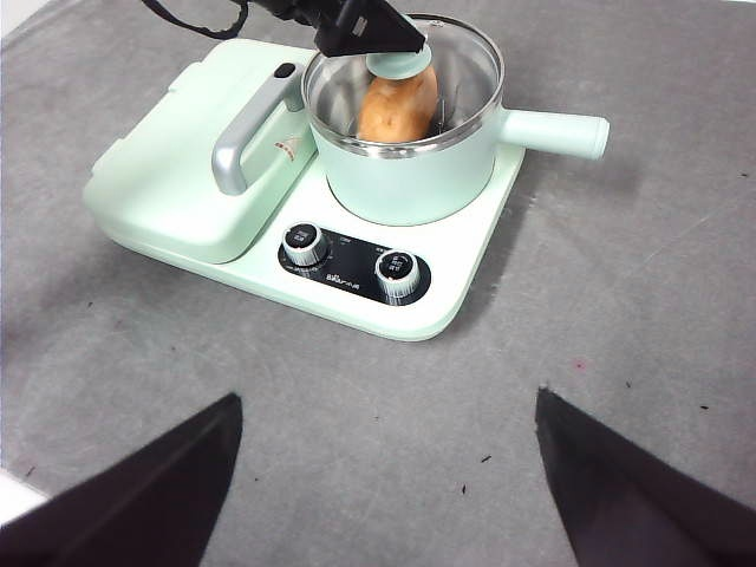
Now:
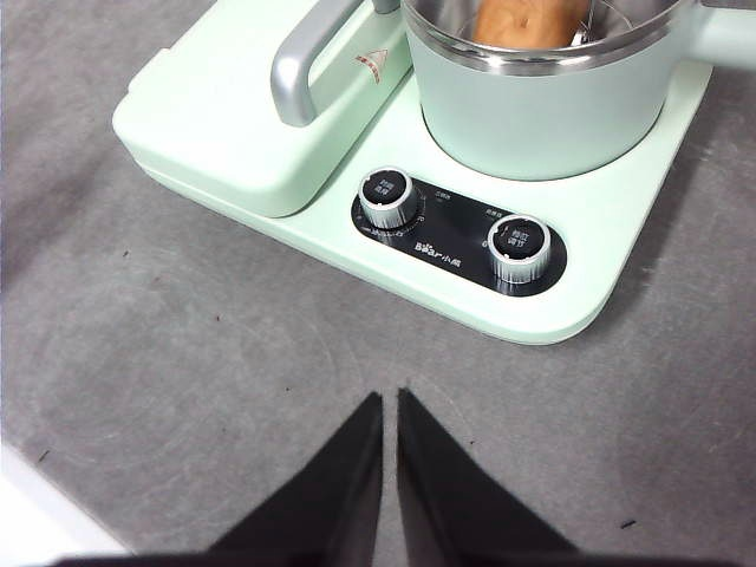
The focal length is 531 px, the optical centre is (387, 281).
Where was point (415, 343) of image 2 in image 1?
[332, 351]
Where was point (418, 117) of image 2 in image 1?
[325, 185]
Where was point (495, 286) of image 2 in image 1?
[384, 300]
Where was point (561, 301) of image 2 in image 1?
[429, 306]
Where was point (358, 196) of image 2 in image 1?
[282, 244]
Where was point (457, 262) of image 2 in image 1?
[357, 286]
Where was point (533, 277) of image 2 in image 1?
[409, 291]
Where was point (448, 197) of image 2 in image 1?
[348, 241]
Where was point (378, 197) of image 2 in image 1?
[297, 243]
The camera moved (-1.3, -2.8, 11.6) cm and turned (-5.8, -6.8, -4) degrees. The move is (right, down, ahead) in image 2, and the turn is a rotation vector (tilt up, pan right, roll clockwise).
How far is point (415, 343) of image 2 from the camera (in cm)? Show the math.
Match in image 1: (332, 351)
Lens distortion: small
Corrected for the turn = (332, 351) rotated by (5.8, 6.8, 4) degrees = (393, 295)
Disparity in y = 295 - 343 = -48 px
Pixels from centre = 295 - 281 = 14 px
Depth = (focal length * move down - pixels from centre * move ahead) / disparity = (531 * (-2.8) - 14 * 11.6) / (-48) = (-1486.8 - 162.4) / (-48) = -1649.2 / (-48) = 34.4 cm
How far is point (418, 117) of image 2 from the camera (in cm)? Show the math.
Match in image 1: (325, 185)
Lens distortion: small
Corrected for the turn = (325, 185) rotated by (5.8, 6.8, 4) degrees = (396, 127)
Disparity in x = 396 - 418 = -22 px
Pixels from centre = 396 - 387 = 9 px
Depth = (focal length * move right - pixels from centre * move ahead) / disparity = (531 * (-1.3) - 9 * 11.6) / (-22) = (-690.3 - 104.4) / (-22) = -794.7 / (-22) = 36.1 cm
